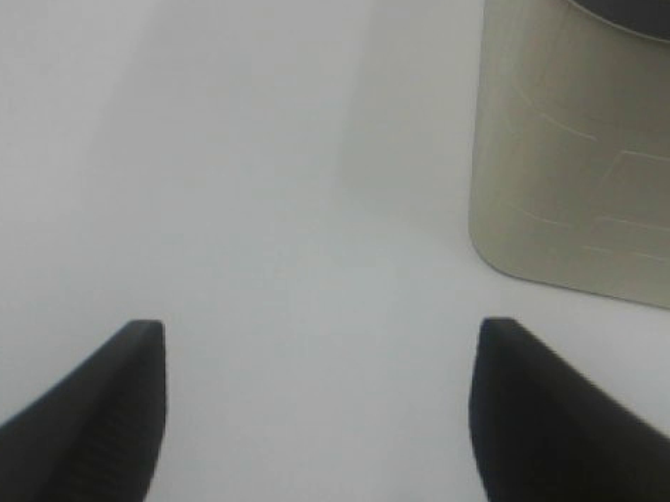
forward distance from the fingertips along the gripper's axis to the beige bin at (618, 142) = 18.1 cm
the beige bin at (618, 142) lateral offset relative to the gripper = right: 12.9 cm
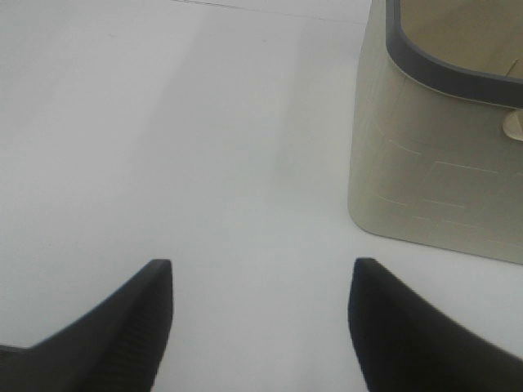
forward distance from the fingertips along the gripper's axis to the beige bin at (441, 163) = 18.4 cm
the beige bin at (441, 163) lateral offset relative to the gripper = right: 13.6 cm
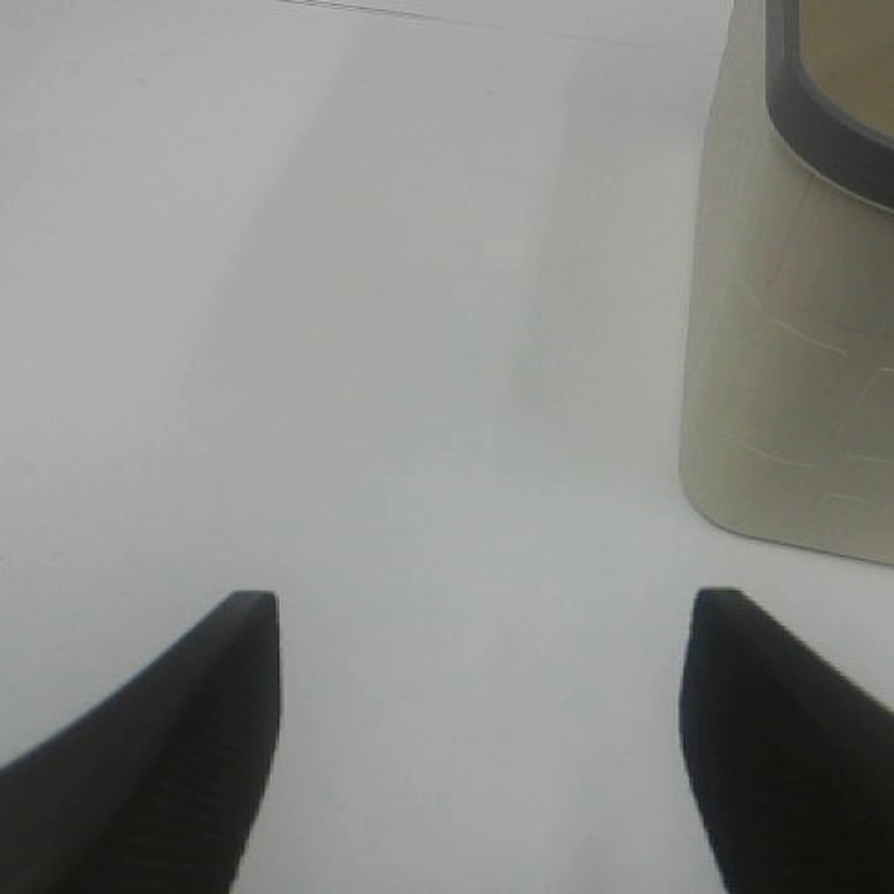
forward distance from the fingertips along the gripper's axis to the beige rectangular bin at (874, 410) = 19.4 cm
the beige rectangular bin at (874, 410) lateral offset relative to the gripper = right: 13.7 cm
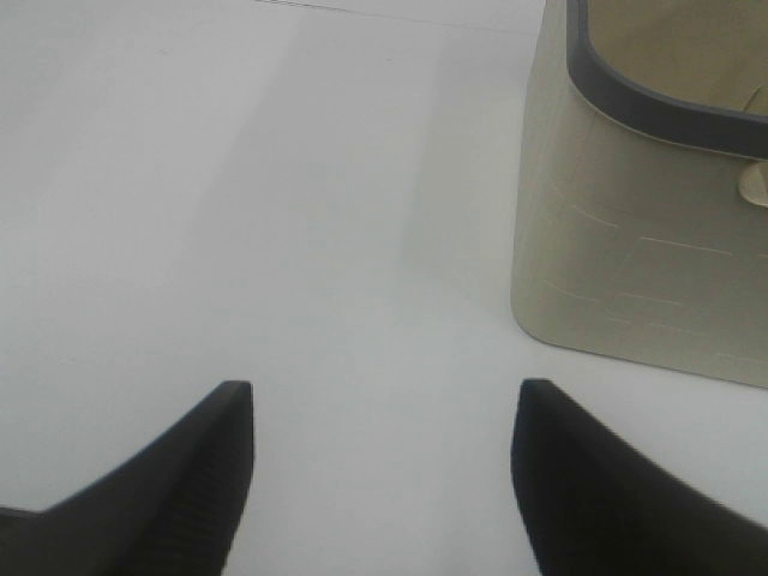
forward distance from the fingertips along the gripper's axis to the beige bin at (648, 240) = 18.3 cm
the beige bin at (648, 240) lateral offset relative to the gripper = right: 13.6 cm
